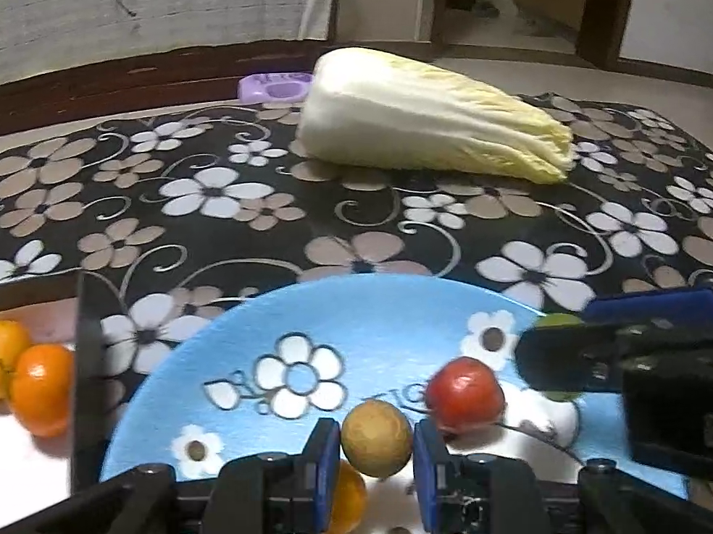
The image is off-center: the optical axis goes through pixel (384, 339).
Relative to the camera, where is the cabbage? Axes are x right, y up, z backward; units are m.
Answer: (0.036, 0.124, -0.353)
